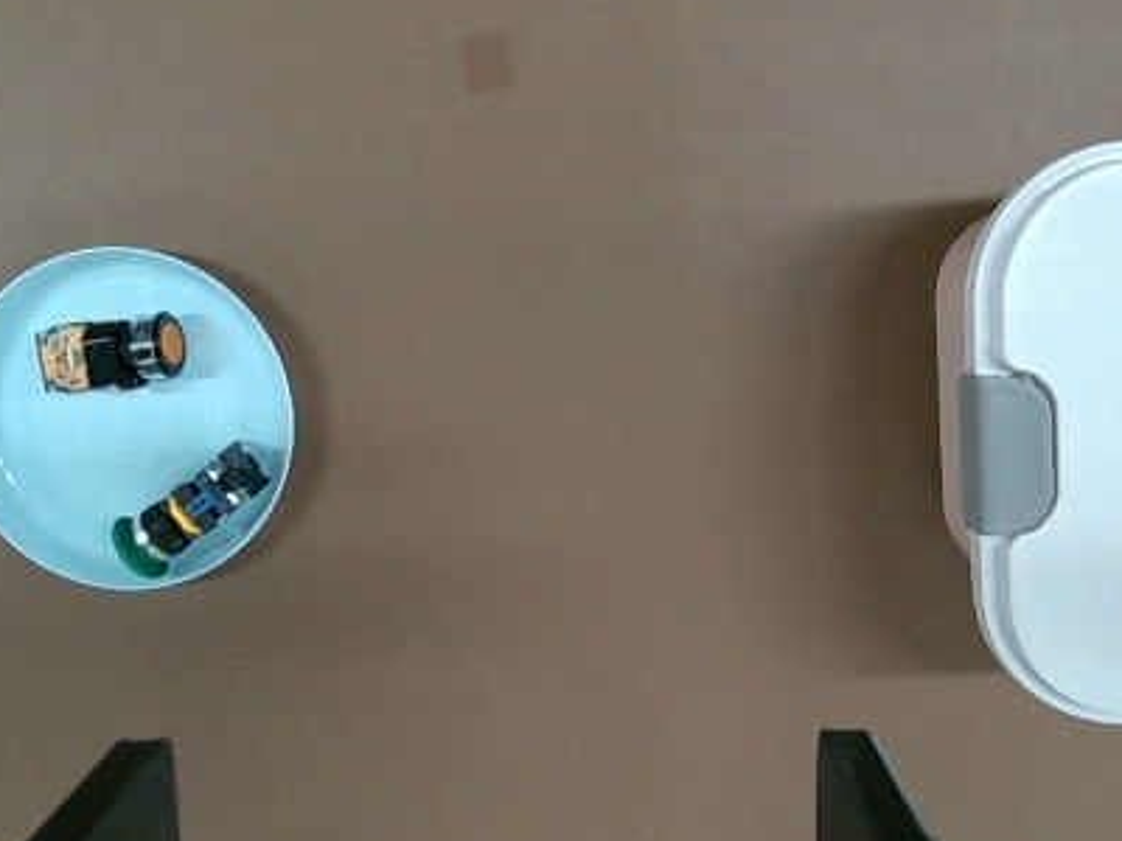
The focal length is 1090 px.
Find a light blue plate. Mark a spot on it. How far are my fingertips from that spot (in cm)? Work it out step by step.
Where the fingertips would meet: pixel (504, 756), depth ~ 16.4 cm
Light blue plate: pixel (54, 466), depth ~ 59.5 cm
Ahead = object depth - fingertip depth = 59.5 - 16.4 = 43.1 cm
Right of the fingertips ~ -27.4 cm
Down from the fingertips ~ 0.4 cm
Total distance = sqrt(ahead**2 + right**2 + down**2) = sqrt(43.1**2 + (-27.4)**2 + 0.4**2) = 51.1 cm
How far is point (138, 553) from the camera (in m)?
0.571
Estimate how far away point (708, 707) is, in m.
0.600
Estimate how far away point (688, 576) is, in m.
0.593
